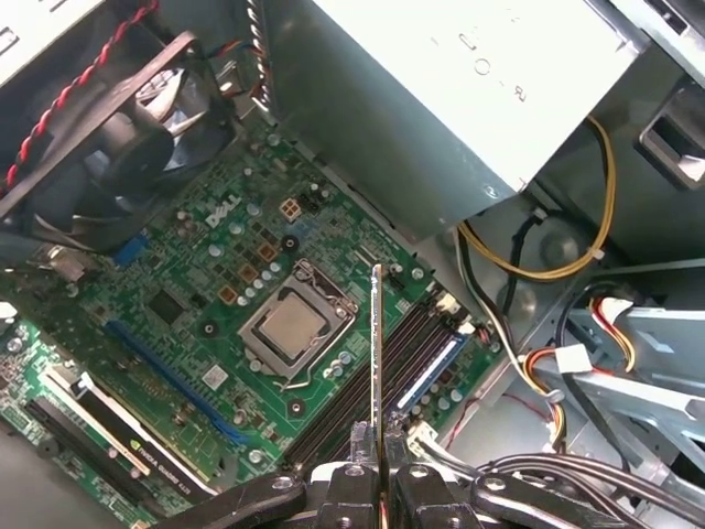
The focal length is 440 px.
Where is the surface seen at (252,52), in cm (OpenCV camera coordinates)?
(-5.2, -11.5, 23.0)

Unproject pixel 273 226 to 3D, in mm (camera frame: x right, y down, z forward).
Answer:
(-51, -29, 287)

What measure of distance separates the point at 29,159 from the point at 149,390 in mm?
138

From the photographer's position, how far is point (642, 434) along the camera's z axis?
297 mm

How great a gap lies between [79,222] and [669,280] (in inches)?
11.94

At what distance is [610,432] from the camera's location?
0.23 m

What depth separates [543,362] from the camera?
0.885 ft

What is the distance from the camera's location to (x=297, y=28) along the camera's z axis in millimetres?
179

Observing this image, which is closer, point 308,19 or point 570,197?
point 308,19

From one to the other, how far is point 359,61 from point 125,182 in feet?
0.36

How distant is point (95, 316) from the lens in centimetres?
25.9

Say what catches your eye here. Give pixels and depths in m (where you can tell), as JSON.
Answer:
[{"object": "ram", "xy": [376, 343]}, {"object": "black fan", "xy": [137, 122], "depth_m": 0.172}, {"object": "processor socket", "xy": [292, 327], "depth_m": 0.279}]

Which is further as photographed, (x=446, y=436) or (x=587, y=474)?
(x=446, y=436)

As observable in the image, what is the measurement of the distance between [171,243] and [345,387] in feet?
0.47

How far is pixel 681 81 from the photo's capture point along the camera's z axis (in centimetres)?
17.0

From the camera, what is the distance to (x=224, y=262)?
28.2 centimetres

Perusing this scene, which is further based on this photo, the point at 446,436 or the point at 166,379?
the point at 446,436

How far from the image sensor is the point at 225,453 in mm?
247
